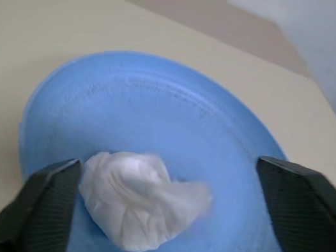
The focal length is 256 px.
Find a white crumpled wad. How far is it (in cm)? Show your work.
Position in the image: (138, 204)
Edges: (106, 152), (177, 234)
Apparent span = sqrt((177 - 106)^2 + (234 - 152)^2) = 108 px
True span ≈ 6.4 cm
Depth = focal length * true span / apparent span = 256 * 6.4 / 108 = 15.2 cm
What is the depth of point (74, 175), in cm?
9.4
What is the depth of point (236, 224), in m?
0.181
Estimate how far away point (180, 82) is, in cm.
24.5
